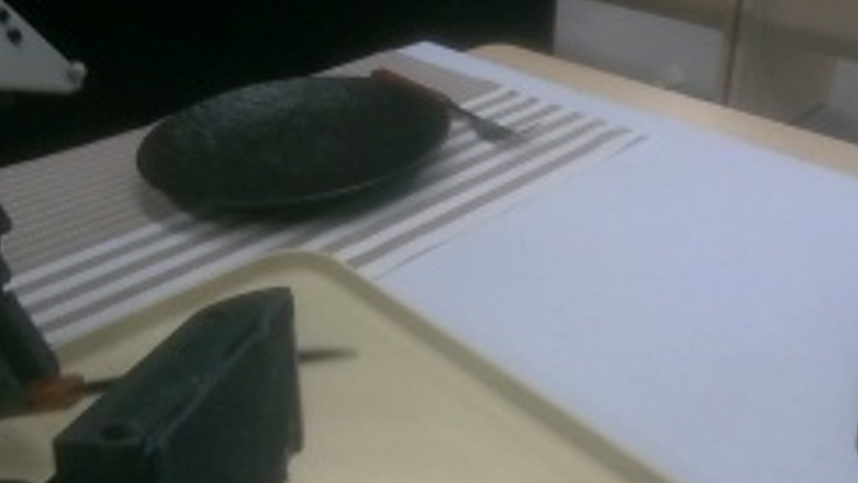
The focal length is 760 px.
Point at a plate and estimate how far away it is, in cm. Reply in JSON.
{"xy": [299, 141], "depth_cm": 54.9}
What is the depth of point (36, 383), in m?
0.273
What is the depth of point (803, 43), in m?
1.389
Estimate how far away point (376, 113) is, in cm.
56.7
